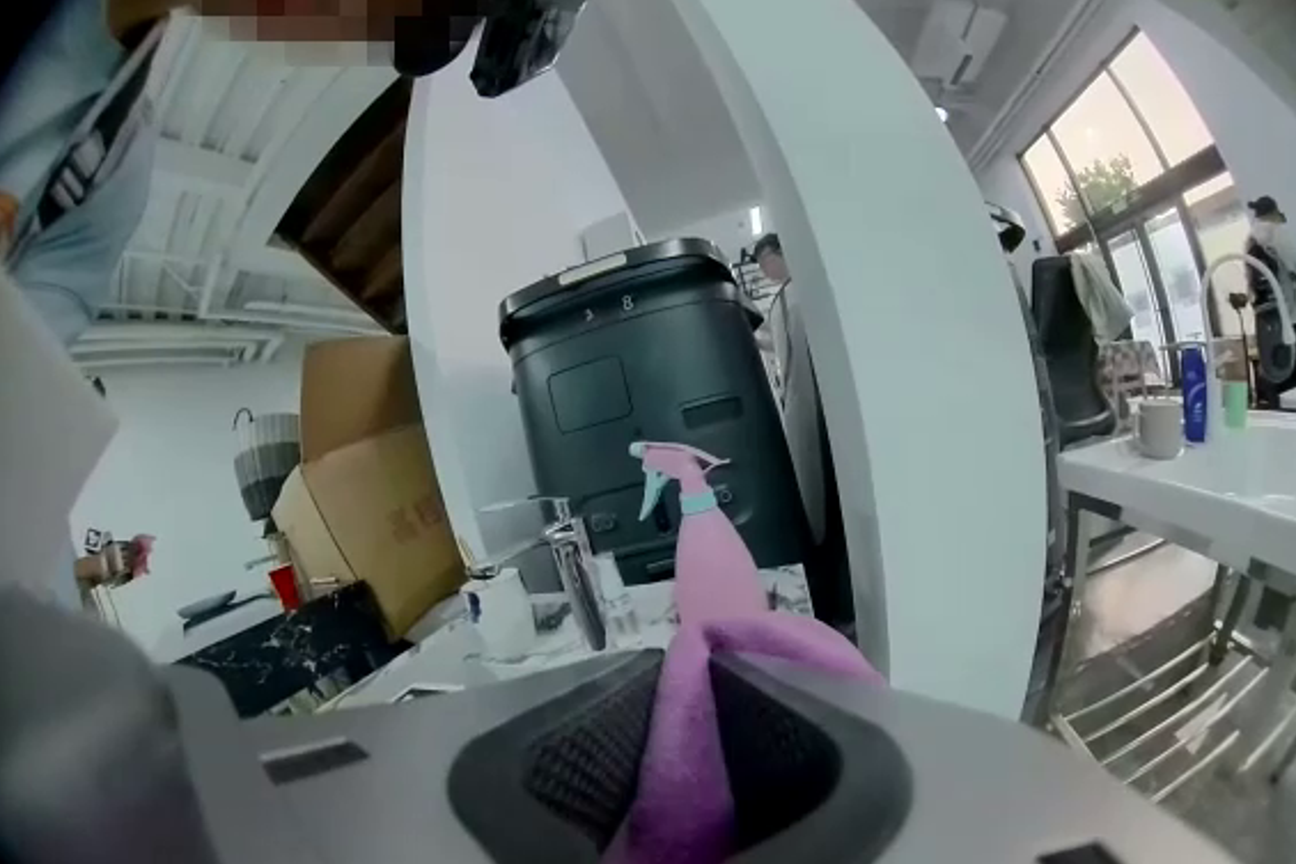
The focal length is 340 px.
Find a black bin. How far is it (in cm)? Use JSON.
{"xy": [636, 344], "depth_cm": 62.3}
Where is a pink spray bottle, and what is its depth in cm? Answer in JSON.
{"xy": [716, 578], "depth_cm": 27.4}
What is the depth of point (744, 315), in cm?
67.1
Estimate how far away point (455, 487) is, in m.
0.726
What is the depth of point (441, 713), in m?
0.055
